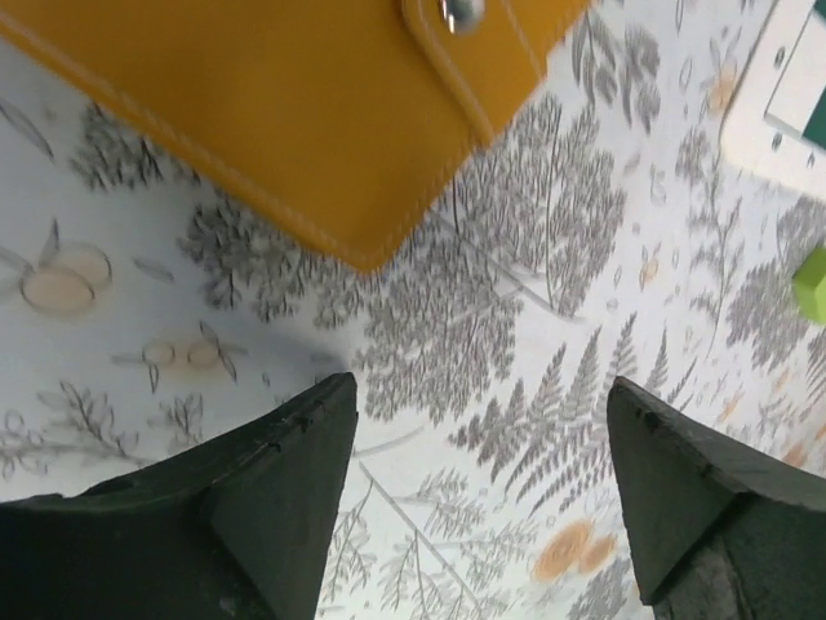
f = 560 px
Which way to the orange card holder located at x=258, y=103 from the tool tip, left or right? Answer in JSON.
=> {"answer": "left"}
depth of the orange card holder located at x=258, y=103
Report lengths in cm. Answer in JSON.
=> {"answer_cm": 9.2}
